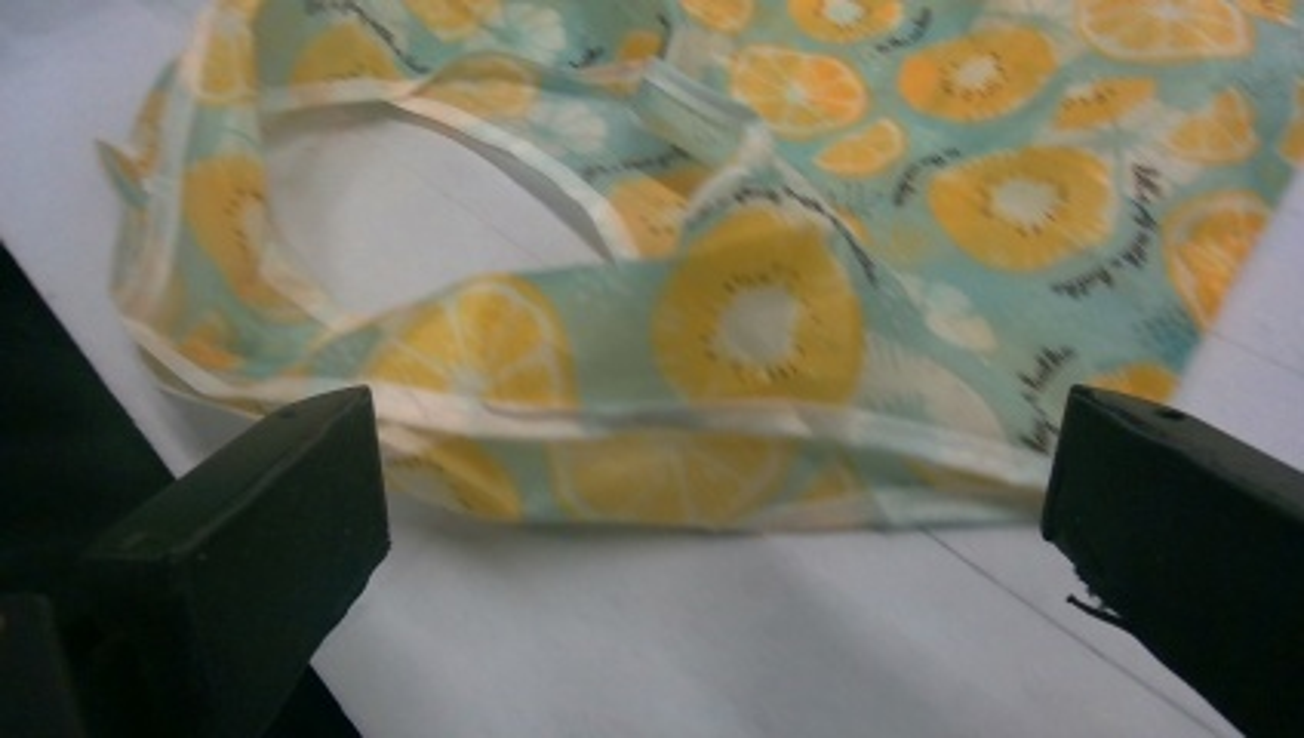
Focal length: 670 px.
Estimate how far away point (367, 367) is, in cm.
13.3
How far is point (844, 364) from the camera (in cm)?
13.3
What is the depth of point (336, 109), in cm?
24.5
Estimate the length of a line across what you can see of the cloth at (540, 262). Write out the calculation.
Actual size ≈ 28.2 cm
Edges: (121, 262), (1237, 262)
Apparent size = 1237 - 121 = 1116 px
